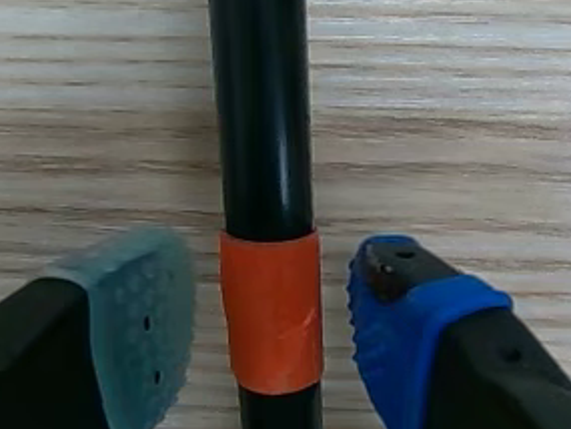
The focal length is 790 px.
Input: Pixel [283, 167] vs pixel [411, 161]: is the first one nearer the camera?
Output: yes
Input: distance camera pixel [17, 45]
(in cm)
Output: 12.1
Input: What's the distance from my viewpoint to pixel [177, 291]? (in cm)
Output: 12.6
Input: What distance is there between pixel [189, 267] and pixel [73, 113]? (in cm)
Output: 3.1
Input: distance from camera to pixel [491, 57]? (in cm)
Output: 12.3
